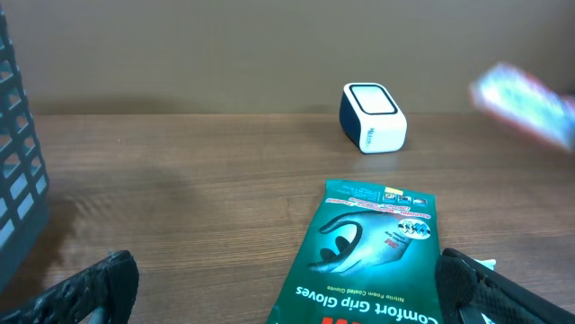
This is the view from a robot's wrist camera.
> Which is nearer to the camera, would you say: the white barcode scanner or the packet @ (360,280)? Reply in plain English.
The packet, it seems.
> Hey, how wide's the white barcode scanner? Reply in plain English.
roughly 0.114 m
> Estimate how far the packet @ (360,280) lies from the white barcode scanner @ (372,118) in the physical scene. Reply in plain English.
They're about 0.292 m apart.
